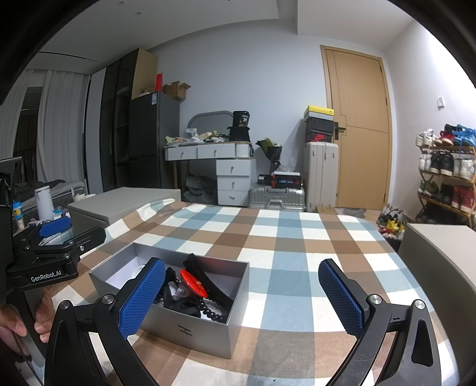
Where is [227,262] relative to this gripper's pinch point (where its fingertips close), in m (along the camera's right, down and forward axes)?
(-0.019, 0.032, 0.084)

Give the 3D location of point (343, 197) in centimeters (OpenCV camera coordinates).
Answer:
(123.5, -10.5, 201.8)

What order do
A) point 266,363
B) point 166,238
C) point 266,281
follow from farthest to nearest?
point 166,238
point 266,281
point 266,363

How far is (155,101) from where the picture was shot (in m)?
1.66

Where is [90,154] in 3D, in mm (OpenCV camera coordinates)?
(-2487, -841, 2148)

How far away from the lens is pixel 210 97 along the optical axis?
2.02 meters

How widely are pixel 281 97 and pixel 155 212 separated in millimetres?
1979

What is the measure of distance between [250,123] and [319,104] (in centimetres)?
87.9

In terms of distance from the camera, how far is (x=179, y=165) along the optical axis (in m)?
2.11

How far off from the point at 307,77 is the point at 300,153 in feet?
3.24

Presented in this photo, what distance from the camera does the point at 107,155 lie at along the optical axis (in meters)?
2.11

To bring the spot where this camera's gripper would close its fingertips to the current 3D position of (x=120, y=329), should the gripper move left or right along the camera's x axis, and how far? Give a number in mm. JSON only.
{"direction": "left", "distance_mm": 47}

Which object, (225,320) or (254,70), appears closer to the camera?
(225,320)

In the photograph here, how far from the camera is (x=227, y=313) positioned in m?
0.19

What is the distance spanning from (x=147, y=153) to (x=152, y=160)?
11.9 cm

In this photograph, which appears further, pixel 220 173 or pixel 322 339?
pixel 220 173

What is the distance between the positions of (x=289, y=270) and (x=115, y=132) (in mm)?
2763

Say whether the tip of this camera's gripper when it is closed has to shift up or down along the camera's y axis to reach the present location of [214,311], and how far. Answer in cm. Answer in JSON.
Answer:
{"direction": "down", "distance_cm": 7.9}

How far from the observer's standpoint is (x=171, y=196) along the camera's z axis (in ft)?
2.19

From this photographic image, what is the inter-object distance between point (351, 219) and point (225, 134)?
185.3cm

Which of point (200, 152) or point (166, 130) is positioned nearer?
point (200, 152)

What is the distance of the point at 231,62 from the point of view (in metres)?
1.82

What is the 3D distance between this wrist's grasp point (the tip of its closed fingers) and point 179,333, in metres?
0.11

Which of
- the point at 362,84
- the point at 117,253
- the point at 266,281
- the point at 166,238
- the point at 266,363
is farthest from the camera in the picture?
the point at 362,84

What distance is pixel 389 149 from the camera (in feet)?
5.53

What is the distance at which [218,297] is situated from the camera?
0.20 m

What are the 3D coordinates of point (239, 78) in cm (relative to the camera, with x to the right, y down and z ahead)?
(-3.7, -157.6, 187.4)
